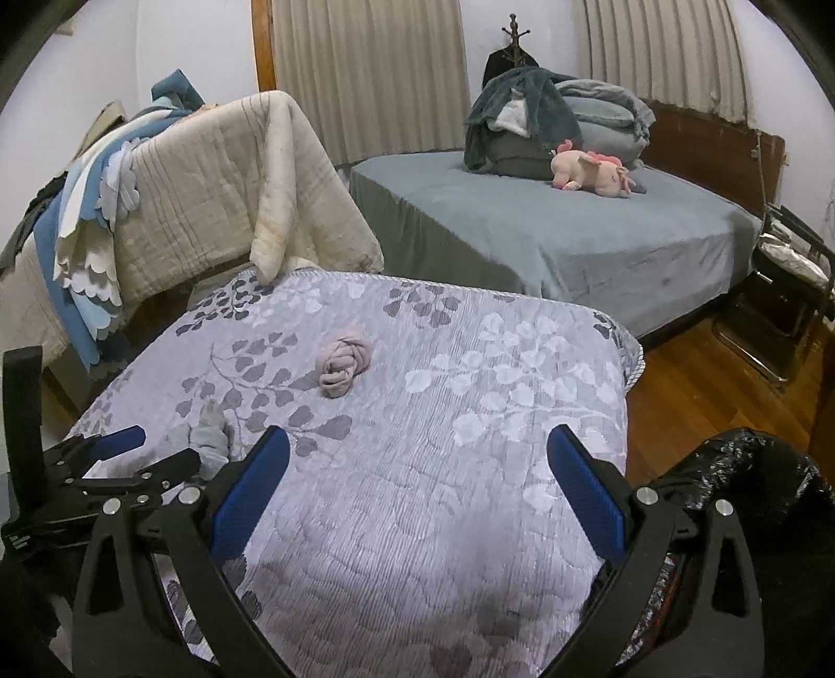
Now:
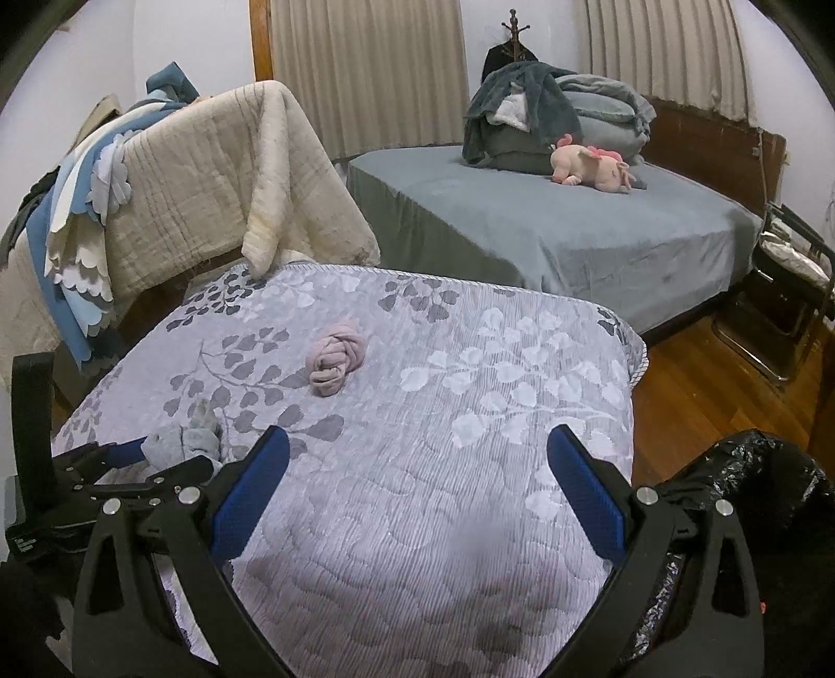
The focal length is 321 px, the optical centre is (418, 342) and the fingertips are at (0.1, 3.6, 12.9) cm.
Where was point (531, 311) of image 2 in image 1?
[529, 315]
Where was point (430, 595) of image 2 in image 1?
[434, 582]
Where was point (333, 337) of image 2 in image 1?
[342, 342]
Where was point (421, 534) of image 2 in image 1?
[425, 525]
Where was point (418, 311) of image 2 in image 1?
[421, 317]
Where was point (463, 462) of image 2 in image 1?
[464, 458]
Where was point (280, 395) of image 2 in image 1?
[290, 396]
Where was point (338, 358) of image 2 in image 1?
[346, 362]
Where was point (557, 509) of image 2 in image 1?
[552, 502]
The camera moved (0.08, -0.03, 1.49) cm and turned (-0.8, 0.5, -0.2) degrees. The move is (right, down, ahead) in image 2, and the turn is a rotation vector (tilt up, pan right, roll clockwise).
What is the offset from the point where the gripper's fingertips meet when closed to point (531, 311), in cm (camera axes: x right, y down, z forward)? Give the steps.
In image 1: (529, 315)
Lens distortion: small
With the camera's turn undone = (529, 315) rotated by (0.8, -0.5, 0.2) degrees = (526, 311)
Shift in x = 526 − 531 = -5 px, too small to triangulate
Depth by eye ≈ 29.8 cm
Right of the camera ≈ 10.9 cm
Down from the camera ≈ -3.0 cm
Offset = (right, down, depth) − fingertips = (10.9, -3.0, 29.8) − (0.1, 3.6, 12.9) = (10.8, -6.6, 16.9) cm
Is that point where the fingertips would close? no
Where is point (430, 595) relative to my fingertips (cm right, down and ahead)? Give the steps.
In image 1: (434, 582)
Lens distortion: too large to triangulate
Depth by eye ≈ 12.6 cm
Right of the camera ≈ 0.6 cm
Down from the camera ≈ 13.0 cm
Offset = (right, down, depth) − fingertips = (0.6, 13.0, 12.6) − (0.1, 3.6, 12.9) = (0.5, 9.4, -0.3) cm
Is that point where the fingertips would close? no
